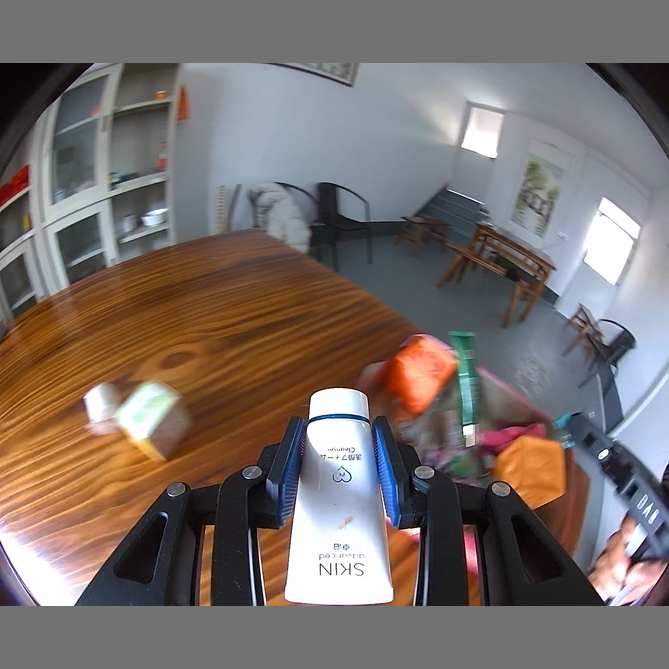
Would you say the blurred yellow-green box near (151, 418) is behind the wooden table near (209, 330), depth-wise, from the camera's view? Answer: No
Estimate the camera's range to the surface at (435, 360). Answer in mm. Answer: 241
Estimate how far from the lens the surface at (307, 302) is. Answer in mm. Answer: 373
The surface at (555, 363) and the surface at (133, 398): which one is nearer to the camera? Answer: surface at (133, 398)
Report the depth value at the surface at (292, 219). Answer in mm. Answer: 1565
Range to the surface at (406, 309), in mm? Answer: 1900
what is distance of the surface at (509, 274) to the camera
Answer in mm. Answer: 1931
